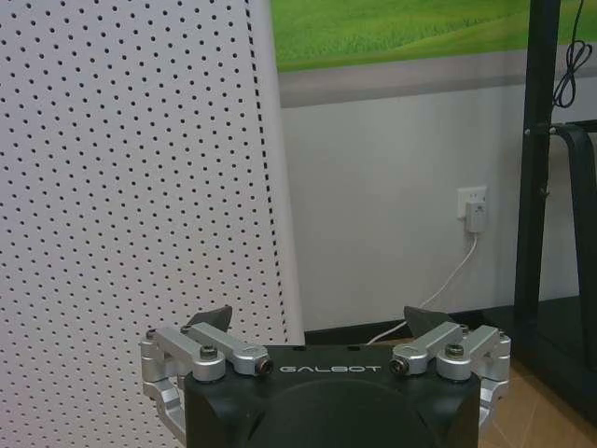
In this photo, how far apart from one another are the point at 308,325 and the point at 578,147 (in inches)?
30.65

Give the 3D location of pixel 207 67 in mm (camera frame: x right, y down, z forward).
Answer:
(-104, -180, 404)

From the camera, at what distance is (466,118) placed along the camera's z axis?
0.96m

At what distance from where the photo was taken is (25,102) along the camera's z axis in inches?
15.64

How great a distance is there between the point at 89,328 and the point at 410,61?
897 millimetres

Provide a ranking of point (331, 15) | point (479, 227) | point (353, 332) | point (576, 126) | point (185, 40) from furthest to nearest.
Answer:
point (353, 332), point (479, 227), point (331, 15), point (576, 126), point (185, 40)

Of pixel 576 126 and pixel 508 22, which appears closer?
pixel 576 126

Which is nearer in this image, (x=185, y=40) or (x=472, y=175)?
(x=185, y=40)

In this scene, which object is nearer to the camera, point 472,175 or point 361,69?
point 361,69

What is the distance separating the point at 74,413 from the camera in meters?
0.50

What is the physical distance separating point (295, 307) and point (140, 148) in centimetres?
27.7

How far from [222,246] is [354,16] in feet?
2.37

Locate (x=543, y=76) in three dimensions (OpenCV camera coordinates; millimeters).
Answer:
(540, -343, 812)

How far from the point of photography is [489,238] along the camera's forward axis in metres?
1.05

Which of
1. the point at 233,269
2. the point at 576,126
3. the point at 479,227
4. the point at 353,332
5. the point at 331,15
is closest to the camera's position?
the point at 233,269

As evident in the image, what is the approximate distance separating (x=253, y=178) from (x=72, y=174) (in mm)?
208

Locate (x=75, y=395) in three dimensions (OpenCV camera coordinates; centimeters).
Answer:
(-30.5, 22.3, 48.9)

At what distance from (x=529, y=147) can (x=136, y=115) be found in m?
0.85

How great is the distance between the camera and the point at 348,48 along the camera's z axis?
898 mm

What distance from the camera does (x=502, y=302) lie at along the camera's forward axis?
3.619 ft

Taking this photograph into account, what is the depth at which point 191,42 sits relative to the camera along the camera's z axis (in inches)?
15.61

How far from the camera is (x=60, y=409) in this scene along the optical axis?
493 mm

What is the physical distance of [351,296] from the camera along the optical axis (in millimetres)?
1065
